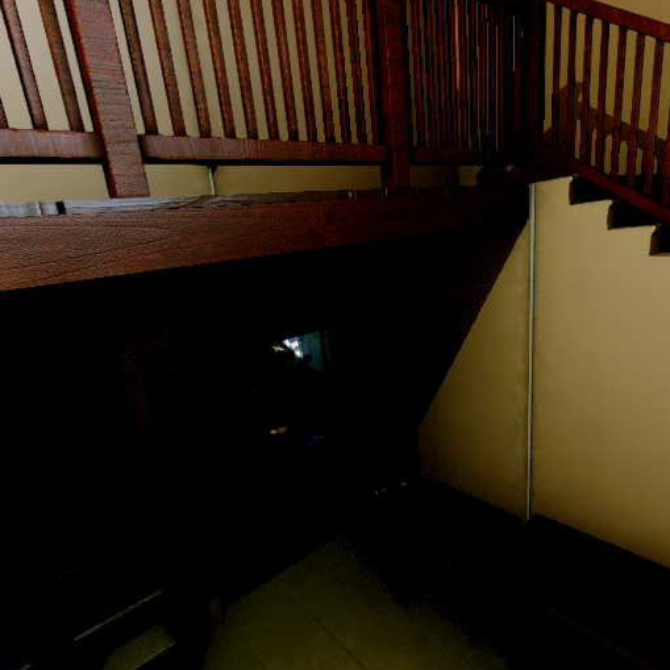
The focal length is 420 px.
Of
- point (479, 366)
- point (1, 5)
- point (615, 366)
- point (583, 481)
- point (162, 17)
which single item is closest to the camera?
point (1, 5)

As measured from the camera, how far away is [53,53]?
1.10 metres

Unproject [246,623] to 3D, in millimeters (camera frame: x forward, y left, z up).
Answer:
(3179, 707, -2298)

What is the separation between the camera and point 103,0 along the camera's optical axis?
1.14 metres

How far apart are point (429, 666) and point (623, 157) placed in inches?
158

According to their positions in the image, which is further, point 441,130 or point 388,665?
point 388,665

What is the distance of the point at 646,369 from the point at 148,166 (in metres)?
3.08

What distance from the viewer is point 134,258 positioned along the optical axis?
48.3 inches

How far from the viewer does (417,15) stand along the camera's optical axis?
75.6 inches

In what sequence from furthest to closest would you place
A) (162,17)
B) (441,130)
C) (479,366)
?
(479,366) → (441,130) → (162,17)

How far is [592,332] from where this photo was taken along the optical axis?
8.17 ft

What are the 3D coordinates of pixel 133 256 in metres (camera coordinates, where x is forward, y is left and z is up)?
(1.22, 0.59, 0.23)

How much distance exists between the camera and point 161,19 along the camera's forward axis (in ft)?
4.13

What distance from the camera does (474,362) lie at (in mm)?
3127

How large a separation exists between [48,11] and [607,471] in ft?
10.6

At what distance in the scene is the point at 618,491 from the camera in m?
2.55

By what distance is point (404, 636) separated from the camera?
117 inches

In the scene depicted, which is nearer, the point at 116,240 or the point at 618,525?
the point at 116,240

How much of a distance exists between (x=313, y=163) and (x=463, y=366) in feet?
6.77

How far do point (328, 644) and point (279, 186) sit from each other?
11.2 feet

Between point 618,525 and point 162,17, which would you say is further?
point 618,525

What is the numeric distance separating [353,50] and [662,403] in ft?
7.52

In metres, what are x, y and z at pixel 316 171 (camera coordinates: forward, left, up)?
(3.42, 0.16, 1.28)
